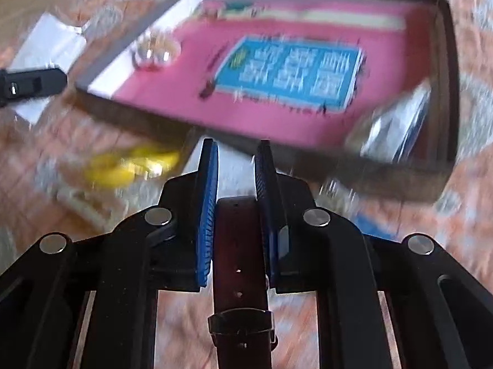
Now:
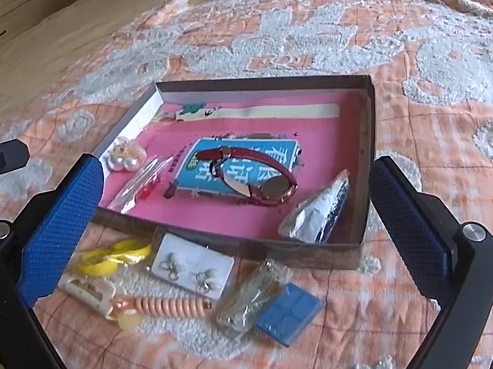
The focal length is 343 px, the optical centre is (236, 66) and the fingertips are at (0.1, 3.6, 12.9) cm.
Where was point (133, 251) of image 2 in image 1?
[156, 157]
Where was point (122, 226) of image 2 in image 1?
[144, 130]
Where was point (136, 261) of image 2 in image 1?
[158, 172]
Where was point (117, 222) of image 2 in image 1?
[138, 126]
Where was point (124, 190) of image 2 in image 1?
[152, 88]
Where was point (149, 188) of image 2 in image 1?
[183, 86]
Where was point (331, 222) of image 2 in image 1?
[412, 137]
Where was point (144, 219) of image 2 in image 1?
[175, 119]
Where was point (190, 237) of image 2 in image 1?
[231, 142]
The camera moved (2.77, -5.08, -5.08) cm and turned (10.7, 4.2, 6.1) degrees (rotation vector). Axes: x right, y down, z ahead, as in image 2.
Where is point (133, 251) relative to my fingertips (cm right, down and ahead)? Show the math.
Match in image 1: (156, 157)
Lens distortion: too large to triangulate
Estimated depth ≈ 25.4 cm
Right of the camera ≈ -8.8 cm
Down from the camera ≈ 15.9 cm
From the fingertips = (right, down, depth) - fingertips = (-8.8, 15.9, 25.4) - (0.1, 3.6, 12.9) = (-8.9, 12.3, 12.5) cm
If I closed now, would that point be between the fingertips? no
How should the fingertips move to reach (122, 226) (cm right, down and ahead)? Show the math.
Match in image 1: (144, 130)
Lens distortion: too large to triangulate
Estimated depth ≈ 29.3 cm
Right of the camera ≈ -11.0 cm
Down from the camera ≈ 15.5 cm
From the fingertips = (right, down, depth) - fingertips = (-11.0, 15.5, 29.3) - (0.1, 3.6, 12.9) = (-11.1, 11.9, 16.4) cm
If I closed now, would that point be between the fingertips? no
